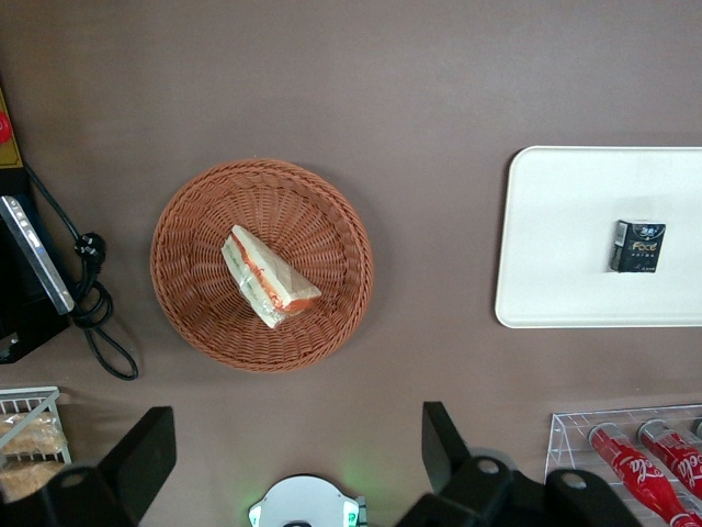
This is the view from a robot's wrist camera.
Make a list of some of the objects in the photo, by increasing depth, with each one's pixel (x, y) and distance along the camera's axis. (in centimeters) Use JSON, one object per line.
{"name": "packaged bread", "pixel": [274, 290], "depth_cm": 50.3}
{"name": "brown wicker basket", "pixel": [296, 212], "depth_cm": 57.7}
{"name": "small black box", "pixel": [636, 248], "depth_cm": 59.3}
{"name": "white tray", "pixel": [563, 208], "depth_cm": 59.8}
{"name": "red Coca-Cola bottle", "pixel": [636, 471], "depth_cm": 60.9}
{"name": "red Coca-Cola bottle", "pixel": [680, 457], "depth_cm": 62.8}
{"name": "packaged bread", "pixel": [42, 435], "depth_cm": 64.4}
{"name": "packaged bread", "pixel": [19, 480], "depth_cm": 65.2}
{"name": "white wire basket", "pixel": [31, 401], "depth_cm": 65.3}
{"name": "white wire basket", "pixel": [569, 447], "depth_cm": 71.3}

